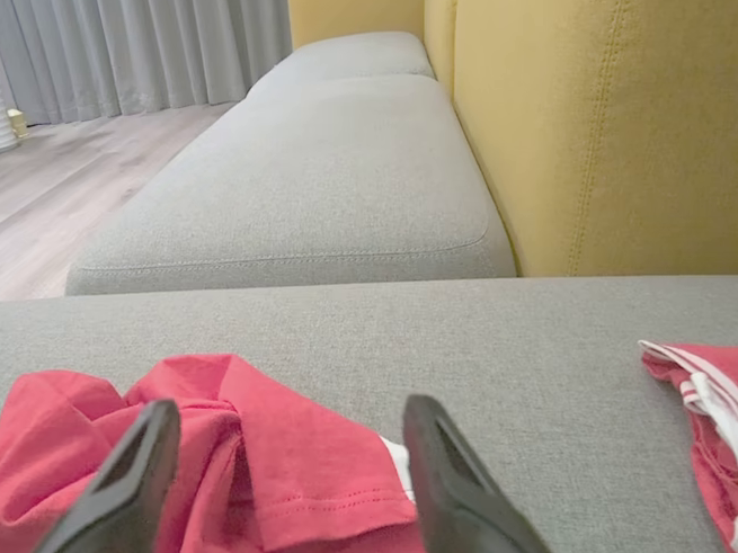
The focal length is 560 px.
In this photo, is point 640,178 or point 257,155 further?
point 257,155

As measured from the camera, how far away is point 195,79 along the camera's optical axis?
12.399ft

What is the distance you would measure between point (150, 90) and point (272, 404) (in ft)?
13.296

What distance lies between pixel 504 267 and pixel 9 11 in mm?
4219

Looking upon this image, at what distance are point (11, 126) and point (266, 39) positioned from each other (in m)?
1.658

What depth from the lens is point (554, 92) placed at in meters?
0.599

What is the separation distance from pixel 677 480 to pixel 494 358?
120 millimetres

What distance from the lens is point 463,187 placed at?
775 mm

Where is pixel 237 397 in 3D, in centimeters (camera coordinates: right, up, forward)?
(-6.0, -5.4, 24.4)

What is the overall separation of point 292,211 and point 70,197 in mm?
1863

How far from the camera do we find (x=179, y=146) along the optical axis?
277.4 centimetres

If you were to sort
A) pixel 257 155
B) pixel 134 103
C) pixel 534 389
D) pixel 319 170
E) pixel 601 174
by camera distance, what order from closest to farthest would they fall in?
1. pixel 534 389
2. pixel 601 174
3. pixel 319 170
4. pixel 257 155
5. pixel 134 103

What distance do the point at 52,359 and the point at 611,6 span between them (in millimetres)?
528

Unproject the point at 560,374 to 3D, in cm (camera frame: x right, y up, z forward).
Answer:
(11.2, -5.9, 34.3)

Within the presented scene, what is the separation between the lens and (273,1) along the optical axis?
360.4 centimetres

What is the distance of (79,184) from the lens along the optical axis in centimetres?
236.0

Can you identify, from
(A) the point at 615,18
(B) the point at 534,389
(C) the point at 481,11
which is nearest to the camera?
(B) the point at 534,389

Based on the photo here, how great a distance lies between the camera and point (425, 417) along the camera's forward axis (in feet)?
0.326

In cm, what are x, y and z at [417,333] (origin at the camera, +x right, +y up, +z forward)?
(3.3, -4.0, 39.2)

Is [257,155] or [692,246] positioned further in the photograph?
[257,155]

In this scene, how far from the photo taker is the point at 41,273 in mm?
1519

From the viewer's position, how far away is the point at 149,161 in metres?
2.578
